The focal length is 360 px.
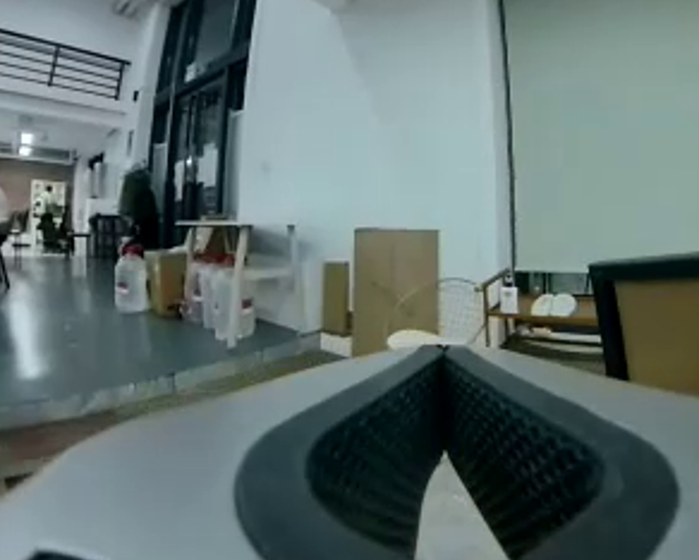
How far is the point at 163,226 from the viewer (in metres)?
5.319

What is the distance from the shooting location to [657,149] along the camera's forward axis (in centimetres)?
128.1

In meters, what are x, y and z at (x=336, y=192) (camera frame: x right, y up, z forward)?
(-0.102, 0.589, 2.475)

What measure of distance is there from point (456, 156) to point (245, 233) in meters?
1.278

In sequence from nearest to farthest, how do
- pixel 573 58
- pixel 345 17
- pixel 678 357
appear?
pixel 678 357
pixel 573 58
pixel 345 17

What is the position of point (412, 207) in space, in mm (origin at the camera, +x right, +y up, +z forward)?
(362, 419, 2075)

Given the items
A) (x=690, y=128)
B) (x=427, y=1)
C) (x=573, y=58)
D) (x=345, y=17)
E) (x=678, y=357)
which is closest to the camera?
(x=678, y=357)

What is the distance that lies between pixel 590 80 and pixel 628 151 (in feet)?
1.497

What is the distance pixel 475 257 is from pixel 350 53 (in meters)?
1.684

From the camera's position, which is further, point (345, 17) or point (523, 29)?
point (345, 17)

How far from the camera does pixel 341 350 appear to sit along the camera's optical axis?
2476 mm

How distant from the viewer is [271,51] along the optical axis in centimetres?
287.1

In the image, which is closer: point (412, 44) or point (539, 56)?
point (539, 56)

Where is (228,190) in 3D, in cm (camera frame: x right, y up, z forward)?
(-138.5, 95.3, 406.4)

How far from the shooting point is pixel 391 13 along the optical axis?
198.2 centimetres

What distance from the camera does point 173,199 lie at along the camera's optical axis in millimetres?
5154

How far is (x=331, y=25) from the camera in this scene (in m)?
2.350

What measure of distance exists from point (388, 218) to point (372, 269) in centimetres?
33.3

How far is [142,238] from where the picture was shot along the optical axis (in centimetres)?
528.3

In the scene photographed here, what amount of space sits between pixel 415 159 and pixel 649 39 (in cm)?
150.7

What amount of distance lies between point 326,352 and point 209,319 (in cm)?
86.9

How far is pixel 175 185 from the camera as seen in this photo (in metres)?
5.077

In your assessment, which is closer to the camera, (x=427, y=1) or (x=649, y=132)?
(x=649, y=132)
